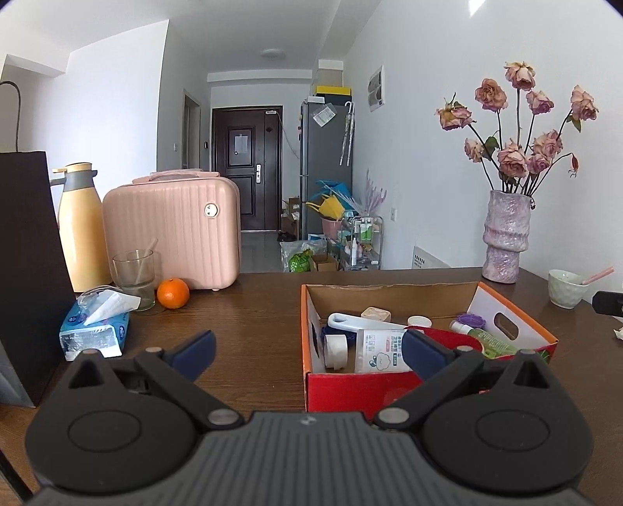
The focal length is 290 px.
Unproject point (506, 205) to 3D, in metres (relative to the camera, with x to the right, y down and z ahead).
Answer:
(0.481, -0.119, 0.596)

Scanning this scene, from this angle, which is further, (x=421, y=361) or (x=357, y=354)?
(x=357, y=354)

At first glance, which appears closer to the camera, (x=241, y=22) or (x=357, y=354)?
(x=357, y=354)

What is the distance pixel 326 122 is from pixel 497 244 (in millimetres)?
2646

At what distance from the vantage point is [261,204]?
4.74 m

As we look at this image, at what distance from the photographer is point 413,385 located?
249 mm

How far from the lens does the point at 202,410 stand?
0.194 feet

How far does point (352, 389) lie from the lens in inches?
9.69

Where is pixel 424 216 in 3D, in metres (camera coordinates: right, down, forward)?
(0.636, -0.206, 1.551)

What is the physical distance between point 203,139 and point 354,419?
463.7 centimetres

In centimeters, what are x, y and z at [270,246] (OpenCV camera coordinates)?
(-56.1, -9.5, 399.7)

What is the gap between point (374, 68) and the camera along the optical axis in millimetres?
2124

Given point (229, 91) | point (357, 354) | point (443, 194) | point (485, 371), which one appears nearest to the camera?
point (485, 371)

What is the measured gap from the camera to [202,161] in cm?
402.9

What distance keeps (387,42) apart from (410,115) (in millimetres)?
774

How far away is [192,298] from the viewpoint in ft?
1.79

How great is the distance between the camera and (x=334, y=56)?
10.169ft

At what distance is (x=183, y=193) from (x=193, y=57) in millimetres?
3658

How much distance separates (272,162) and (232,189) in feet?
14.07

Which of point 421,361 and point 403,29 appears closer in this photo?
point 421,361

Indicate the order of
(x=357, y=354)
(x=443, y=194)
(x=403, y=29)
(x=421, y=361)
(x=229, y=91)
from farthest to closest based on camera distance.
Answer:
(x=229, y=91), (x=403, y=29), (x=443, y=194), (x=357, y=354), (x=421, y=361)

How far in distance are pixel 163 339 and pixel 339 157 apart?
9.541ft

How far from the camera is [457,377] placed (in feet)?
0.24
